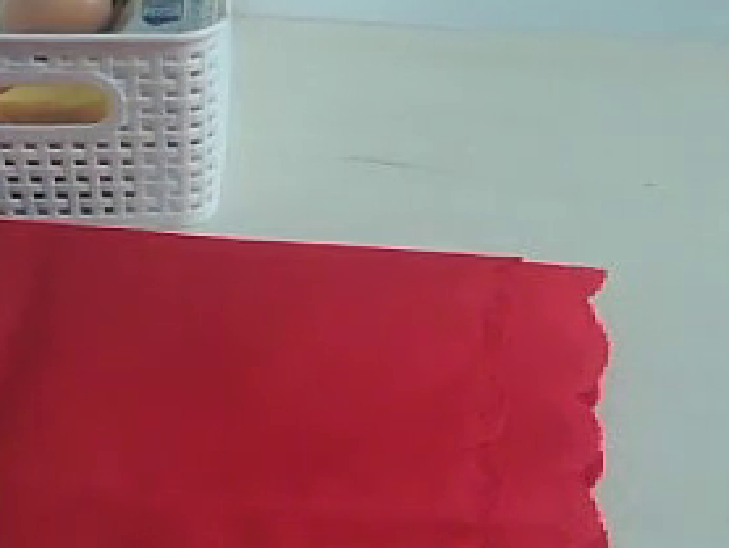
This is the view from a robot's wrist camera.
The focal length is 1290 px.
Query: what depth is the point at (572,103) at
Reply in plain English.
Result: The camera is 61.8 centimeters from the point at (572,103).
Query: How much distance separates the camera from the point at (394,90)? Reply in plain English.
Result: Estimated at 62.7 centimeters.
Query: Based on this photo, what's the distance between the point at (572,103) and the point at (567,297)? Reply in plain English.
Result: Somewhere around 17.7 centimeters.
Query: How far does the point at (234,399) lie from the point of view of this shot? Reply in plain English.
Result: It's about 43.5 centimeters away.
